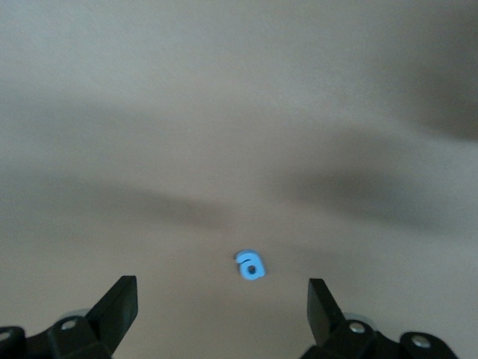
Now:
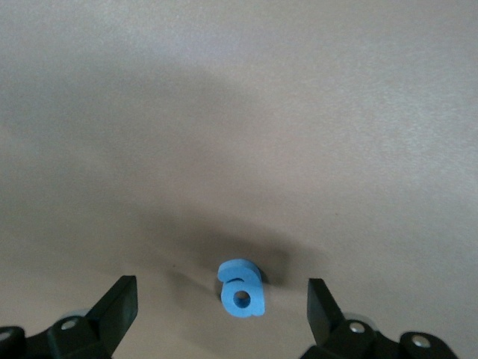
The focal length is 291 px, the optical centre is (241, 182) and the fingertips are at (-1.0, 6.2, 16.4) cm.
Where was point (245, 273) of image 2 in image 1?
[251, 256]
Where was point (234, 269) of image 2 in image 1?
[245, 255]
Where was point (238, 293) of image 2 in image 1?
[249, 267]
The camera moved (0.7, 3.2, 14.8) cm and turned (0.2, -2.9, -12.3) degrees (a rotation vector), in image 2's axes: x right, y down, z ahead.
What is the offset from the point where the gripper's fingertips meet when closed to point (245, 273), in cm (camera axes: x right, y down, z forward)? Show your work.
Same point in image 1: (251, 256)
Lens distortion: small
Without the rotation = (251, 256) rotated by (-0.2, 2.9, 12.3) degrees = (250, 259)
Parallax in y = 259 − 273 = -14 px
Pixels from centre = 259 − 182 = 77 px
Depth = (focal length × move down − pixels from centre × move ahead) ÷ parallax = (291 × 3.2 − 77 × 14.8) ÷ (-14) = (931.2 − 1139.6) ÷ (-14) = -208.4 ÷ (-14) = 14.9 cm
Right of the camera = (x − centre x) × depth ÷ focal length = (245 − 241) × 14.9 ÷ 291 = 0.2 cm
Down from the camera = (y − centre y) × depth ÷ focal length = (273 − 182) × 14.9 ÷ 291 = 4.7 cm
Offset = (right, down, depth) − fingertips = (0.2, 4.7, 14.9) − (-1.0, 6.2, 16.4) = (1.2, -1.5, -1.5) cm
Between the fingers? maybe
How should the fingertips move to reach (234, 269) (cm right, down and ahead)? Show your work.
Same point in image 1: (245, 255)
Lens distortion: small
Without the rotation = (245, 255) rotated by (-0.2, 2.9, 12.3) degrees = (244, 257)
Parallax in y = 257 − 269 = -12 px
Pixels from centre = 257 − 182 = 75 px
Depth = (focal length × move down − pixels from centre × move ahead) ÷ parallax = (291 × 3.2 − 75 × 14.8) ÷ (-12) = (931.2 − 1110) ÷ (-12) = -178.8 ÷ (-12) = 14.9 cm
Right of the camera = (x − centre x) × depth ÷ focal length = (234 − 241) × 14.9 ÷ 291 = -0.4 cm
Down from the camera = (y − centre y) × depth ÷ focal length = (269 − 182) × 14.9 ÷ 291 = 4.5 cm
Offset = (right, down, depth) − fingertips = (-0.4, 4.5, 14.9) − (-1.0, 6.2, 16.4) = (0.6, -1.7, -1.5) cm
Between the fingers? no
